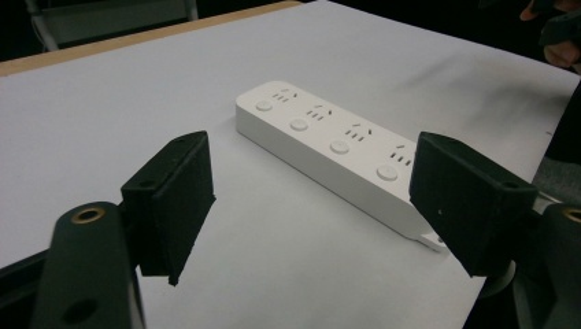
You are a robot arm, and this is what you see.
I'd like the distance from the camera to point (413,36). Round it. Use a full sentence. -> Point (413,36) lies at roughly 21 in from the camera.
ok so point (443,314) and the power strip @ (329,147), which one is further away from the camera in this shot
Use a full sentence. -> Given point (443,314) and the power strip @ (329,147), the farther one from the lens is the power strip @ (329,147).
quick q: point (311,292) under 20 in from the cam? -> yes
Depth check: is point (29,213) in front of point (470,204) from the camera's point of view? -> no
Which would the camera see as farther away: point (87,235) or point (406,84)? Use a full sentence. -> Depth comparison of point (87,235) and point (406,84): the farther is point (406,84).
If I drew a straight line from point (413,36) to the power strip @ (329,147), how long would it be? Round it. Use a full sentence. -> A straight line from point (413,36) to the power strip @ (329,147) would be 16 in long.
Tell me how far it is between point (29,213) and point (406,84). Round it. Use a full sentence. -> The 3D distance between point (29,213) and point (406,84) comes to 16 in.
